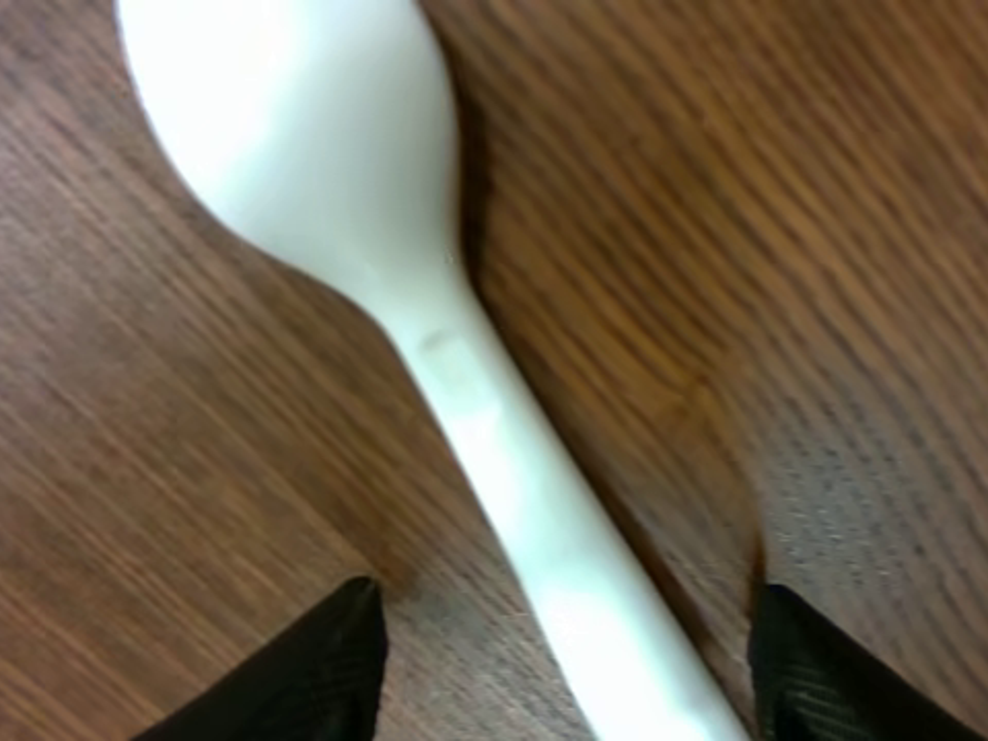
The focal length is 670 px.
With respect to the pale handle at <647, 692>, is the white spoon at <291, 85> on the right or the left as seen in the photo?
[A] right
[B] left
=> B
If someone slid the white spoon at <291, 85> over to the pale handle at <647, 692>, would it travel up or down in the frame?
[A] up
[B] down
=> B
